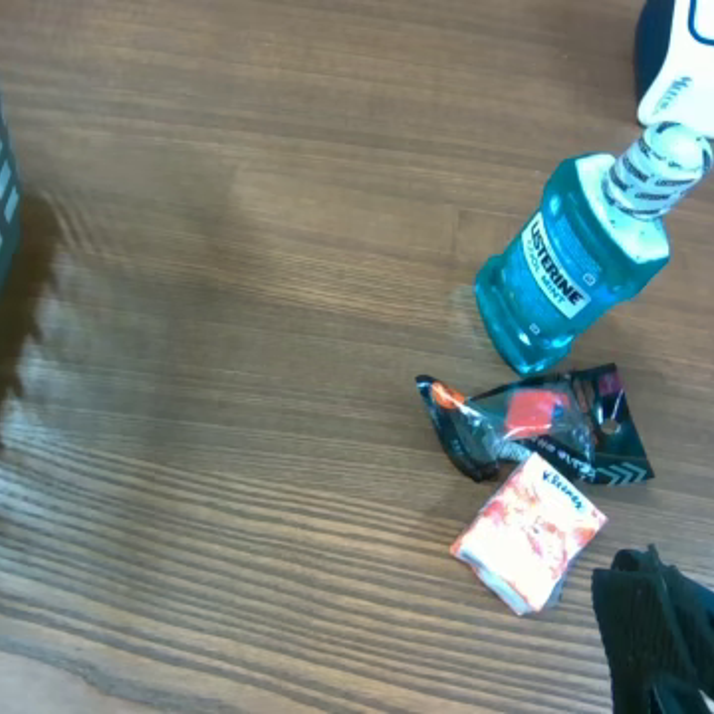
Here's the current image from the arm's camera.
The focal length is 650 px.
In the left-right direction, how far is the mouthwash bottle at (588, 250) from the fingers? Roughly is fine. 15 cm to the right
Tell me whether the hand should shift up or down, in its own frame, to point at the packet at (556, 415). down
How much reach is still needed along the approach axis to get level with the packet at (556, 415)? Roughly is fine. 26 cm
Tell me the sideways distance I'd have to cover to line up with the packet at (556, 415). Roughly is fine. 16 cm to the right
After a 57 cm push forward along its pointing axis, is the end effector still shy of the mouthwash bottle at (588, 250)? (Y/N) N
